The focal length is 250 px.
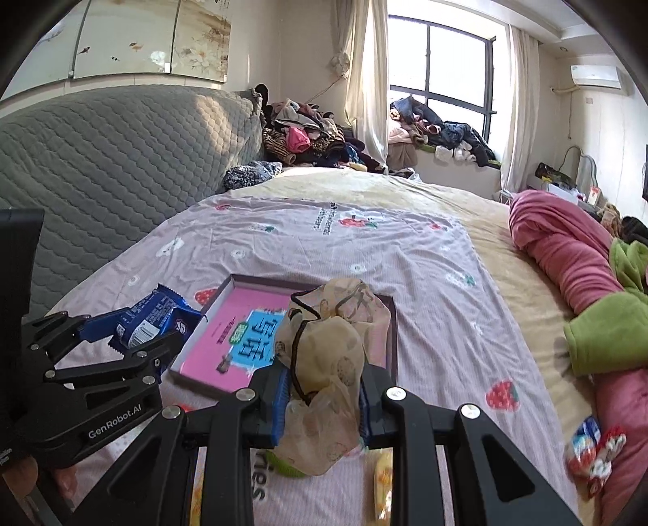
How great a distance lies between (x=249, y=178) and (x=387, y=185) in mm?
712

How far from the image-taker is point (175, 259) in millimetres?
528

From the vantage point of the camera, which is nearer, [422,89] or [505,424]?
[505,424]

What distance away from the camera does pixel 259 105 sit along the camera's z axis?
1355 millimetres

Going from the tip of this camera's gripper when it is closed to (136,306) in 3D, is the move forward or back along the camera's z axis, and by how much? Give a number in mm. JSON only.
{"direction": "forward", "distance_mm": 31}

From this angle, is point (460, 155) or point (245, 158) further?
point (460, 155)

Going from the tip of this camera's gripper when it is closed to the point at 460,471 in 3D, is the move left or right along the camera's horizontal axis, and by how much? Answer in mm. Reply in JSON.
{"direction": "right", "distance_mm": 38}

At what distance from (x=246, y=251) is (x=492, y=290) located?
1.866 feet

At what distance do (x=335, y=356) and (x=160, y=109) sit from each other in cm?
110.7

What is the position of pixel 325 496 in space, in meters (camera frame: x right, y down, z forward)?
(0.003, 0.215, 0.182)

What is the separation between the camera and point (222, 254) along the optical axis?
547 millimetres

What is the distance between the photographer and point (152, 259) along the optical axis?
523 millimetres

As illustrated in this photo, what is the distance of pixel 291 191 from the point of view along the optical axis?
1.03 meters

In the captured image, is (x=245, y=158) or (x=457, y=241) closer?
(x=457, y=241)

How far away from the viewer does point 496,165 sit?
2060mm

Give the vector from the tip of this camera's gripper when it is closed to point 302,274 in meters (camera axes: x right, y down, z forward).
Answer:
(-0.038, -0.054, 0.349)

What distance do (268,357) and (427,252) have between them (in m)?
0.45

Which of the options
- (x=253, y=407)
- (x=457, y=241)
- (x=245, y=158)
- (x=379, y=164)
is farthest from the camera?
(x=379, y=164)

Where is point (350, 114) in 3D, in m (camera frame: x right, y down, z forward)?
(0.274, -1.640, 2.010)

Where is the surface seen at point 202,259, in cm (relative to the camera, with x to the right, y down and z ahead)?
(-27.9, -5.5, 53.4)

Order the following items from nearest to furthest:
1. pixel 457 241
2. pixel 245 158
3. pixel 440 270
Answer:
pixel 440 270
pixel 457 241
pixel 245 158

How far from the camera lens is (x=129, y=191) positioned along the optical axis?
1.975 feet

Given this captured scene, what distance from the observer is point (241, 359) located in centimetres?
33.3

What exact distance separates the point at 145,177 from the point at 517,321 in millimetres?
1160

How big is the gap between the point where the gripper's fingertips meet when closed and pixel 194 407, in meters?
0.25

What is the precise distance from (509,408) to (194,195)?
1214mm

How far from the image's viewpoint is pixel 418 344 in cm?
36.0
